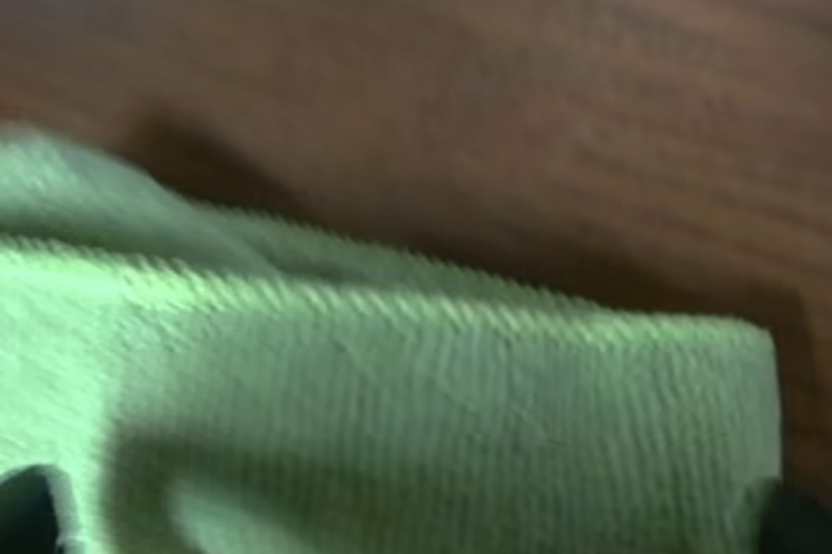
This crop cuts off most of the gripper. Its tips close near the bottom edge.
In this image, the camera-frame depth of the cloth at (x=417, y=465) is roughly 0.102 m.
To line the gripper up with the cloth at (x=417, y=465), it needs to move 0.002 m right.
